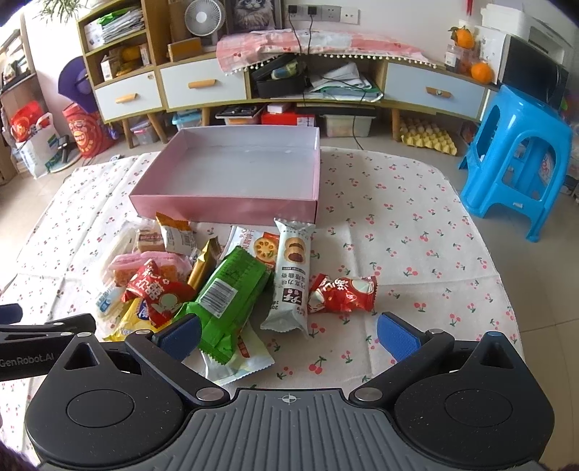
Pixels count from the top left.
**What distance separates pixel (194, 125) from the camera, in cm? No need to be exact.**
About 111 cm

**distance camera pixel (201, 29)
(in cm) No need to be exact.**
About 81 cm

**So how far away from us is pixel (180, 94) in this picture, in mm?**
About 943 mm

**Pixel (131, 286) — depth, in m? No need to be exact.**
About 0.21 m

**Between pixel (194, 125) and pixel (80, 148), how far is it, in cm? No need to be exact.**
About 78 cm

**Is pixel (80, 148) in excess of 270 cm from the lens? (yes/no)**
No

